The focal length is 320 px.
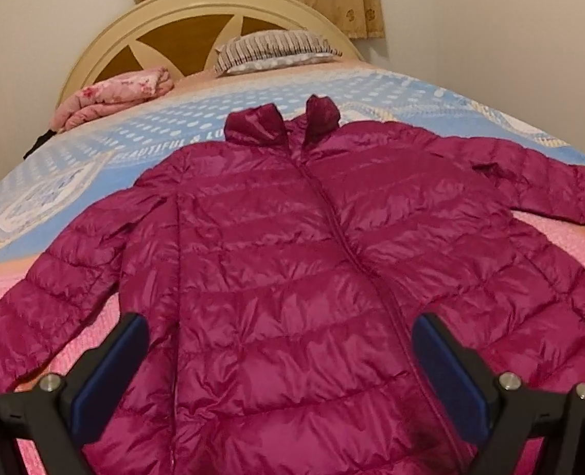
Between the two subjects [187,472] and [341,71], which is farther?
[341,71]

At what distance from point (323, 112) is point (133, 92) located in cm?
100.2

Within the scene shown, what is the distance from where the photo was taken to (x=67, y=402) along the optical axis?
0.06 metres

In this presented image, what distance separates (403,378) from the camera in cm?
15.8

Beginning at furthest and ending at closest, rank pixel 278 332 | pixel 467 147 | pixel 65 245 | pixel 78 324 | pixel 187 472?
pixel 467 147 → pixel 65 245 → pixel 78 324 → pixel 278 332 → pixel 187 472

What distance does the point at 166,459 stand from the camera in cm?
13.5

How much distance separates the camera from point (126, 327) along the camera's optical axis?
9.3cm

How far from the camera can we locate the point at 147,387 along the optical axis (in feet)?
0.54

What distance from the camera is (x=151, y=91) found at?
1.09 metres

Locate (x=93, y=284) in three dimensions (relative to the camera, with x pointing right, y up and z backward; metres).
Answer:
(-0.193, -0.047, -0.263)

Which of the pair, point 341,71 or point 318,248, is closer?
point 318,248

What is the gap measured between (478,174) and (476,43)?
160.2cm

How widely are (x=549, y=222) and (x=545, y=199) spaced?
0.04 meters

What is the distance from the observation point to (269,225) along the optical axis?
285 mm

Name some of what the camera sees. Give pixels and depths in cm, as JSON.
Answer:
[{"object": "magenta quilted puffer jacket", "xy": [303, 286], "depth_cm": 22.0}, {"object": "folded pink blanket", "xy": [118, 95], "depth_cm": 104.6}, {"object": "striped pillow", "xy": [277, 49], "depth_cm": 130.4}, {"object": "cream headboard", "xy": [184, 23], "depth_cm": 133.1}]

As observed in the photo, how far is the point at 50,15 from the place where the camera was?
3.584 ft

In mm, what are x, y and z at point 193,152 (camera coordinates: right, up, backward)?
(-141, 120, -424)

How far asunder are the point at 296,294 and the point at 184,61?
5.558ft
